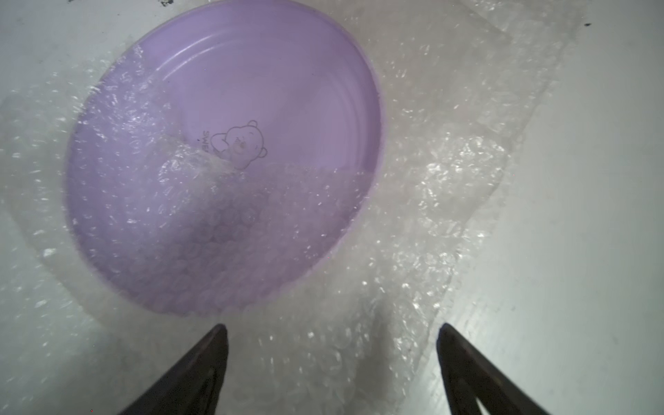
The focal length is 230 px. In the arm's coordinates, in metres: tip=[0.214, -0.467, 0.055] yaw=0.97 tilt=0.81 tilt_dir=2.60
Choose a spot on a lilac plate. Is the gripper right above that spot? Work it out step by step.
Lilac plate: at (258, 90)
Spot straight below the gripper: (335, 322)
Offset right in the image ≈ -0.056 m
Offset up in the image ≈ 0.153 m
Image right, in the arm's axes = (cos(yaw), sin(yaw)) = (cos(0.97), sin(0.97)) = (0.565, 0.825)
Image up, in the arm's axes = (-sin(yaw), cos(yaw)) = (-0.825, 0.565)
Move = offset right × image right + offset up × image up = -0.056 × (0.565, 0.825) + 0.153 × (-0.825, 0.565) = (-0.158, 0.040) m
Target = tip + move = (0.214, -0.467) + (-0.158, 0.040) = (0.056, -0.427) m
Length of the move = √((-0.158)² + 0.040²) = 0.163 m
Lined up (within 0.02 m)? 0.163 ≥ 0.02, so no
